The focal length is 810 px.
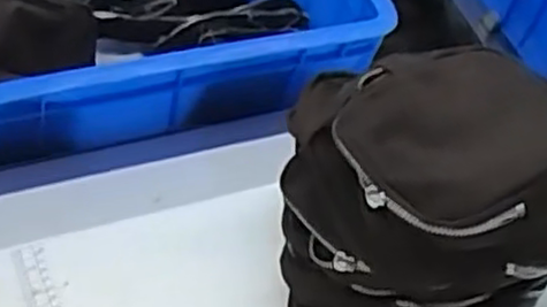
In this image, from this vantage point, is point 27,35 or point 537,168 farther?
point 27,35

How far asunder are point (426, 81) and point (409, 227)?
0.317 feet

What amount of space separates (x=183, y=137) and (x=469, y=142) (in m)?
0.291

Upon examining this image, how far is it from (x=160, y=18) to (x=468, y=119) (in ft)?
1.353

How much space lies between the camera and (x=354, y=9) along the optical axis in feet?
2.325

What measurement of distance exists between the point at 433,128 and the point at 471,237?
68 millimetres

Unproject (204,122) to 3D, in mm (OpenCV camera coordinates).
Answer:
(-61, -27, 703)

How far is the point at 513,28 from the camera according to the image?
95.5 centimetres

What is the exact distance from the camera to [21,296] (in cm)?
52.4

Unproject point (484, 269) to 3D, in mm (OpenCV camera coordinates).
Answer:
(114, 63, 449)

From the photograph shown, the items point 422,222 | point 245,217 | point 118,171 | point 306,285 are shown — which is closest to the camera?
point 422,222

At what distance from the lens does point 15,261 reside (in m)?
0.545

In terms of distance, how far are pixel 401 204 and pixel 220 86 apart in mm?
278

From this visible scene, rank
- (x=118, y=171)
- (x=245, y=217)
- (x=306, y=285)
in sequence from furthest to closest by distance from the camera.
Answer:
(x=118, y=171) > (x=245, y=217) > (x=306, y=285)

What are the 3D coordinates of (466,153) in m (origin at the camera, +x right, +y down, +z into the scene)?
(0.107, 0.000, 0.455)

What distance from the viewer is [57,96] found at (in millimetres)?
610

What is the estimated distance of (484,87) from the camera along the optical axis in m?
0.484

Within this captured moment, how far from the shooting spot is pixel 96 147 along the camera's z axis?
0.674 meters

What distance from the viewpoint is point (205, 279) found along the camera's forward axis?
53.3 centimetres

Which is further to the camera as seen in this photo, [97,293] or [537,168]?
[97,293]

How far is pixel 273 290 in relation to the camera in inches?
20.03

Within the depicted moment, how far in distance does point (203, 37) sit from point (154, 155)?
0.362 feet

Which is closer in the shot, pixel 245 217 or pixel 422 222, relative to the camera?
pixel 422 222
